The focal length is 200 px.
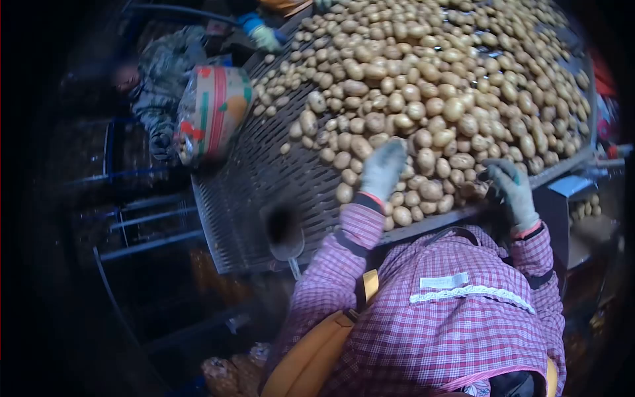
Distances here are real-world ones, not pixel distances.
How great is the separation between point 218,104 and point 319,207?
565 mm

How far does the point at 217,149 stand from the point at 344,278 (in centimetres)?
77.0

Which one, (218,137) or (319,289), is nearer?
(319,289)

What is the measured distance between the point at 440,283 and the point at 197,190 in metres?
1.48

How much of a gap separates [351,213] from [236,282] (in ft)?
6.55

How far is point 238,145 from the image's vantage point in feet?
3.01

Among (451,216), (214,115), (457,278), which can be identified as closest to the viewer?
(457,278)

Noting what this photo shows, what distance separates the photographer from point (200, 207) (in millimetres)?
1213

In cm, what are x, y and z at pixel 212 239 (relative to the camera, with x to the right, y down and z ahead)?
(-79.0, 24.7, 120.5)

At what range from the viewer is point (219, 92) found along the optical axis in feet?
2.04

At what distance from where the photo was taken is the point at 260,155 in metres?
0.85

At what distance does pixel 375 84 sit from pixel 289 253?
65.0 cm

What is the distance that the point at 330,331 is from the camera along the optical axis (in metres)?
0.21

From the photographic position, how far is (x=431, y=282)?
22.9 centimetres

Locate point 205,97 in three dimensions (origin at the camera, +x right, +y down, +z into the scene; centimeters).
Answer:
(-47.7, -40.9, 60.1)

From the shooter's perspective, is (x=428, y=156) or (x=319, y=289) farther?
(x=428, y=156)

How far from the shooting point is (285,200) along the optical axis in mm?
803

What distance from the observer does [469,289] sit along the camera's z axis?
17.8 centimetres

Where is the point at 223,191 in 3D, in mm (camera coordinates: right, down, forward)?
(-610, -68, 1059)

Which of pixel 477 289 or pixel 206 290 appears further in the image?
pixel 206 290

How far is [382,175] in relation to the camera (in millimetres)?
385

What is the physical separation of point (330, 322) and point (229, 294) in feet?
7.38

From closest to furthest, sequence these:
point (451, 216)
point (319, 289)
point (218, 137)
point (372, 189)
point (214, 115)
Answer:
1. point (319, 289)
2. point (372, 189)
3. point (451, 216)
4. point (214, 115)
5. point (218, 137)
